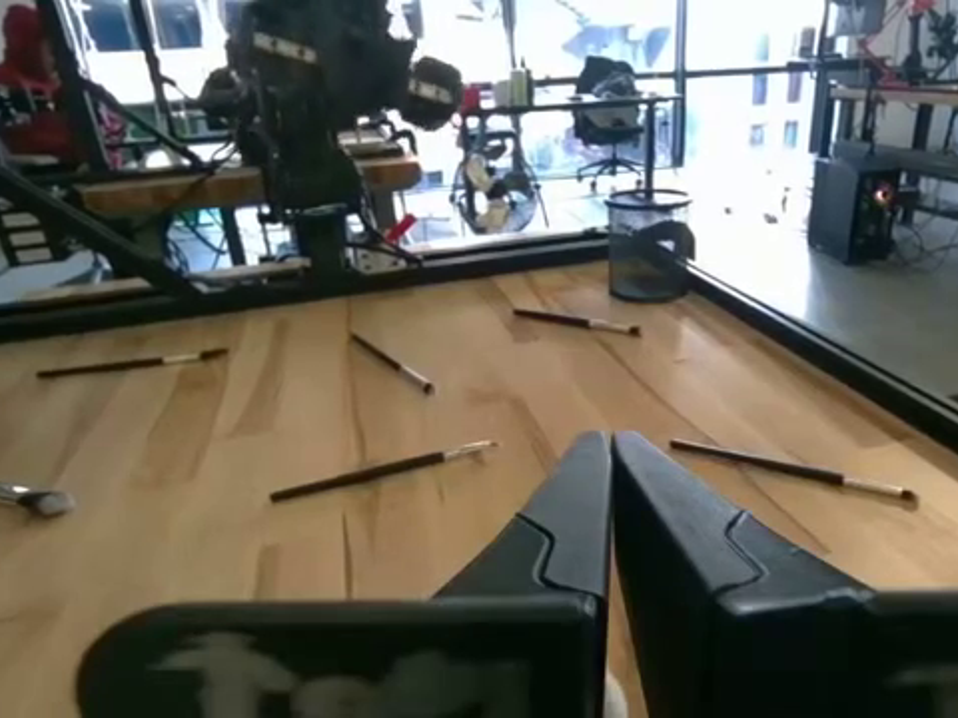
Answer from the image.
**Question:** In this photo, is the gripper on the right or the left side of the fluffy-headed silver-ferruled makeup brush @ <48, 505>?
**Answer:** Right

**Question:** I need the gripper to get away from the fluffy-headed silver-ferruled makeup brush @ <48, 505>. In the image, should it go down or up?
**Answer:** Up

